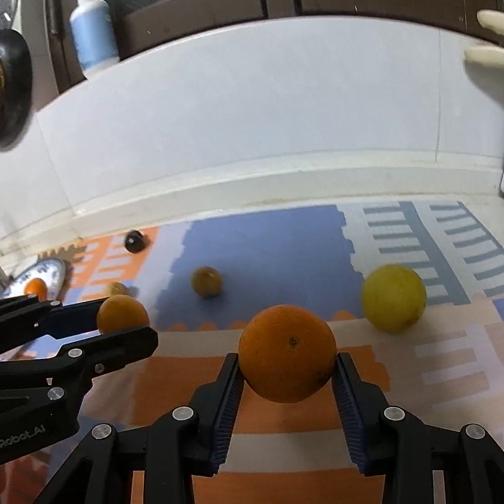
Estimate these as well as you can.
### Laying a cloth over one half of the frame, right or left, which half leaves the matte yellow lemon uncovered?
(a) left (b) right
a

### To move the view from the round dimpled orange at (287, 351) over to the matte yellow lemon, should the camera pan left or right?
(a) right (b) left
a

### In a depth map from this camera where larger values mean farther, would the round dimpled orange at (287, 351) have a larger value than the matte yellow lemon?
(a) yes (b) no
b

